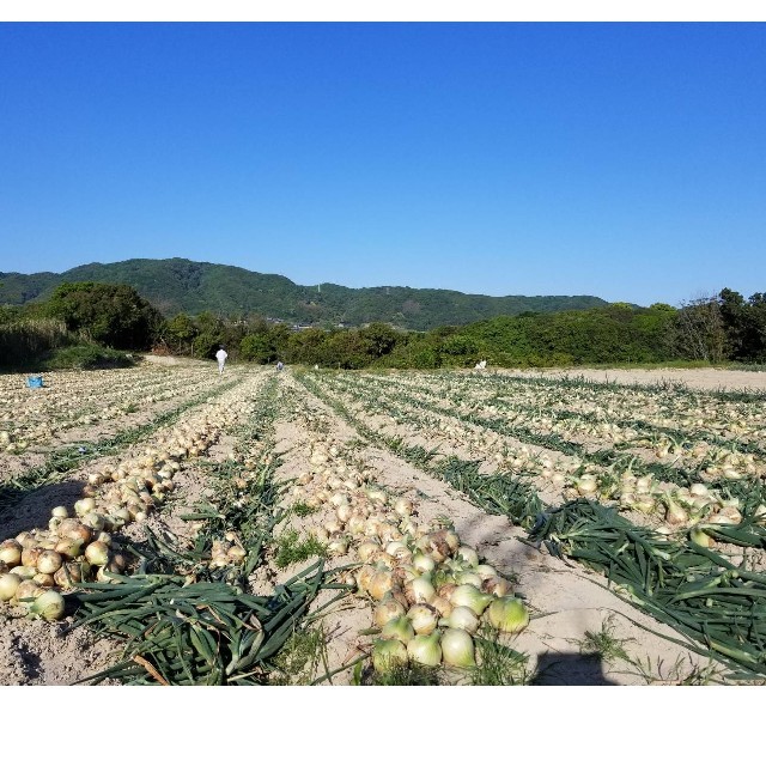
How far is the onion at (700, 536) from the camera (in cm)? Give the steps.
Endpoints: (691, 528), (711, 547)
Physical size: about 16.9 cm
Size in pixels = sqrt((711 - 691)^2 + (547 - 528)^2) = 28 px
Focal length: about 560 px
Depth = focal length * physical size / size in pixels = 560 * 16.9 / 28 = 338.0 cm
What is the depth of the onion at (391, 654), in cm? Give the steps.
Endpoints: (371, 656), (408, 656)
Physical size: about 14.1 cm
Size in pixels = 408 - 371 = 37 px
Depth = focal length * physical size / size in pixels = 560 * 14.1 / 37 = 213.4 cm
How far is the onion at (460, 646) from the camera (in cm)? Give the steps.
Endpoints: (458, 628), (458, 668)
Physical size: about 15.3 cm
Size in pixels = 668 - 628 = 40 px
Depth = focal length * physical size / size in pixels = 560 * 15.3 / 40 = 214.2 cm
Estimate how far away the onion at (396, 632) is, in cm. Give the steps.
Endpoints: (381, 632), (414, 632)
Physical size: about 13.4 cm
Size in pixels = 414 - 381 = 33 px
Depth = focal length * physical size / size in pixels = 560 * 13.4 / 33 = 227.4 cm
